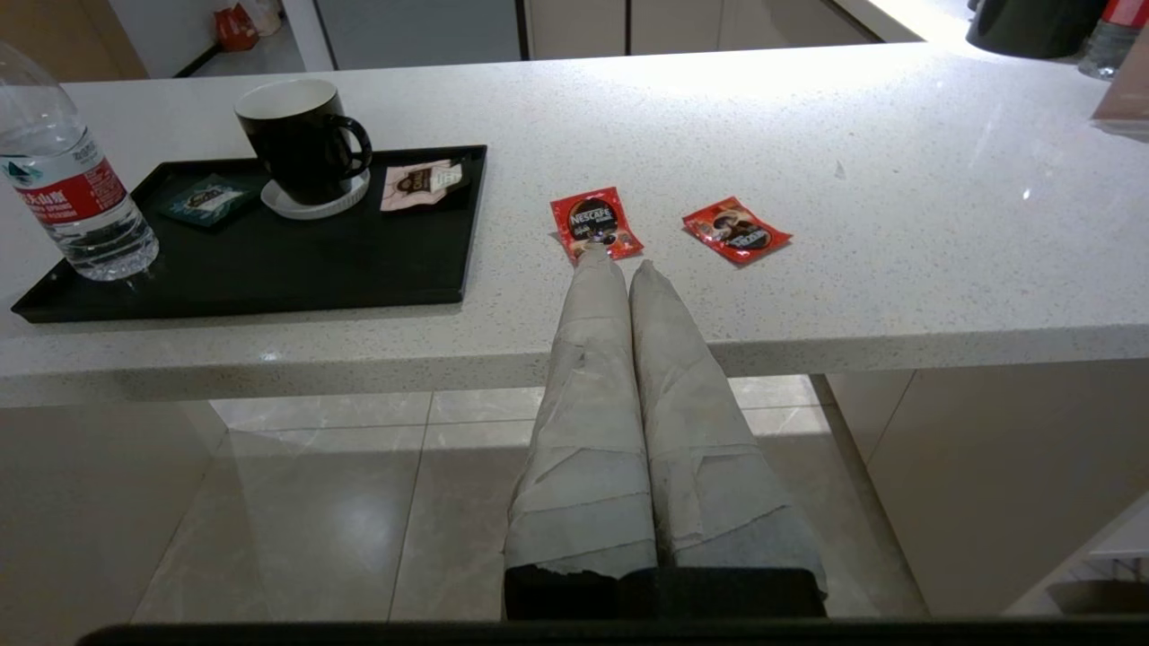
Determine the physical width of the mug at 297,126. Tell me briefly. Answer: Roughly 8.8 centimetres.
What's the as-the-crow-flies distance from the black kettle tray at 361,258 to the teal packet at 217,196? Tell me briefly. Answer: 20.2 centimetres
